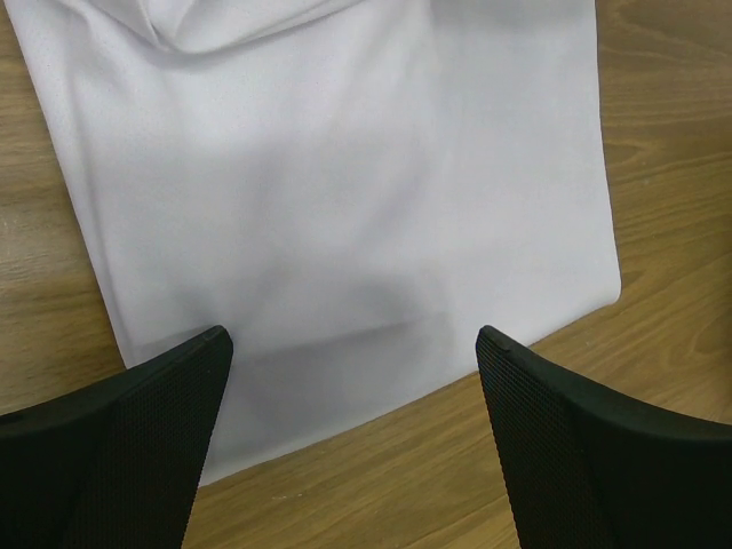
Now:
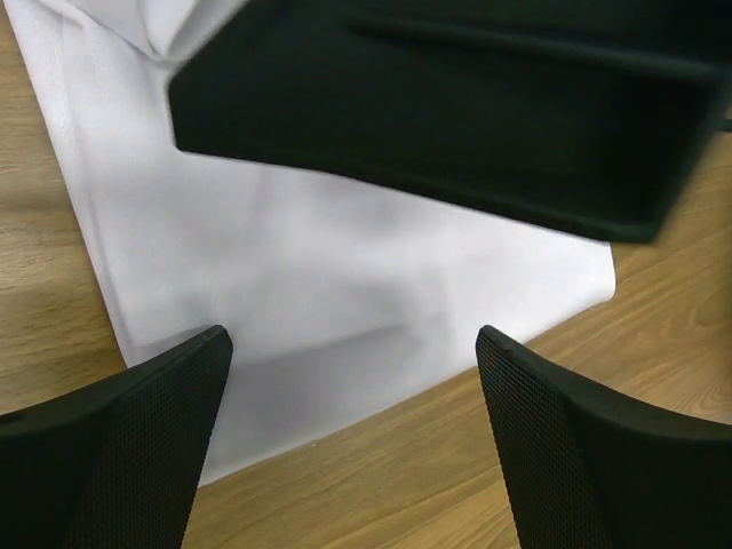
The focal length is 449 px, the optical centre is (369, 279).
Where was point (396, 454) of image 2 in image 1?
[384, 498]
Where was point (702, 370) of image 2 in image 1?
[702, 397]
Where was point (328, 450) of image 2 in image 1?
[315, 498]
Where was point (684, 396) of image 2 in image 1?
hidden
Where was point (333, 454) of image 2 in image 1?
[319, 502]
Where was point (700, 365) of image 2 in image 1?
[700, 393]
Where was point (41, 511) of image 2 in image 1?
on the gripper
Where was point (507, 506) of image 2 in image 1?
[499, 543]
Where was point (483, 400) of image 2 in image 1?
[475, 440]
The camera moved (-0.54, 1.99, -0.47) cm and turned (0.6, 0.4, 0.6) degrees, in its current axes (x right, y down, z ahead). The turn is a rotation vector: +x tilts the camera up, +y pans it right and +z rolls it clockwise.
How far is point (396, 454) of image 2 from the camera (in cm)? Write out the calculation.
Same point in image 1: (384, 498)
Lens distortion: small
Without the rotation = (384, 498) rotated by (-0.6, -0.4, -0.6) degrees = (383, 504)
Disparity in y = 504 - 454 = 50 px
Pixels from centre = 504 - 279 = 225 px
Depth = (focal length * move down - pixels from centre * move ahead) / disparity = (449 * 1.99 - 225 * (-0.47)) / 50 = (893.51 - (-105.75)) / 50 = 999.26 / 50 = 20.0 cm
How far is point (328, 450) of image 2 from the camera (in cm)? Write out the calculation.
Same point in image 1: (315, 498)
Lens distortion: small
Without the rotation = (315, 498) rotated by (-0.6, -0.4, -0.6) degrees = (314, 505)
Disparity in y = 505 - 450 = 55 px
Pixels from centre = 505 - 279 = 226 px
Depth = (focal length * move down - pixels from centre * move ahead) / disparity = (449 * 1.99 - 226 * (-0.47)) / 55 = (893.51 - (-106.22)) / 55 = 999.73 / 55 = 18.2 cm
